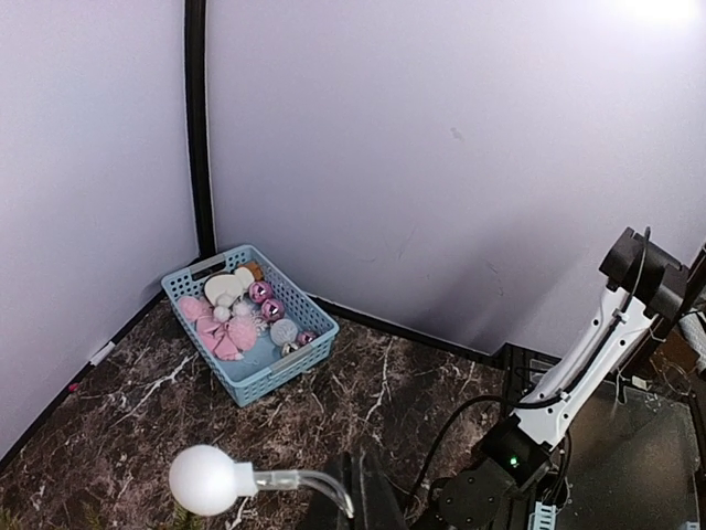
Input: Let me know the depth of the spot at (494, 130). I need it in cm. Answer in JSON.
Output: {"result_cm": 53.0}
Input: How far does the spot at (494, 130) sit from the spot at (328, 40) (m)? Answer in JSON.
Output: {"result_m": 0.302}
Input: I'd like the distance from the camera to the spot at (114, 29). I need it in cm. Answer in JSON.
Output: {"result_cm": 43.4}
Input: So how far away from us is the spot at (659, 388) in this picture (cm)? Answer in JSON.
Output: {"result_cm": 64.6}
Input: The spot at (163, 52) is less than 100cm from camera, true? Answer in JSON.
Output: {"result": true}
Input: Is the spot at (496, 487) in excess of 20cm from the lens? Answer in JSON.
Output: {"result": true}
